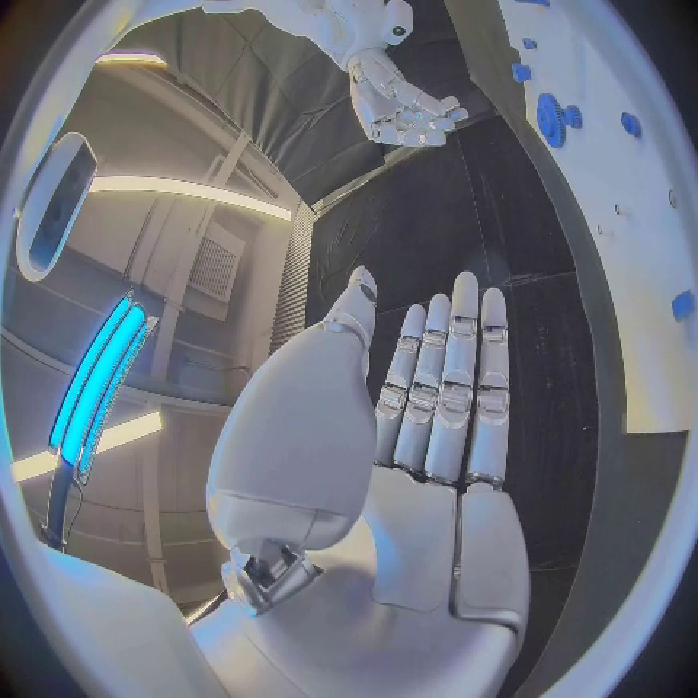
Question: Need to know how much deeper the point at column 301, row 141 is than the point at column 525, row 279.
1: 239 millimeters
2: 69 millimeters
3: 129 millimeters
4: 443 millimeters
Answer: 4

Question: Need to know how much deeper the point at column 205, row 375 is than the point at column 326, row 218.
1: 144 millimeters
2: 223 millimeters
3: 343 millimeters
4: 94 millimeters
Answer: 3

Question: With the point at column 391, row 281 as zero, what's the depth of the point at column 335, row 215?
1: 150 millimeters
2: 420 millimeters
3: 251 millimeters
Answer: 2

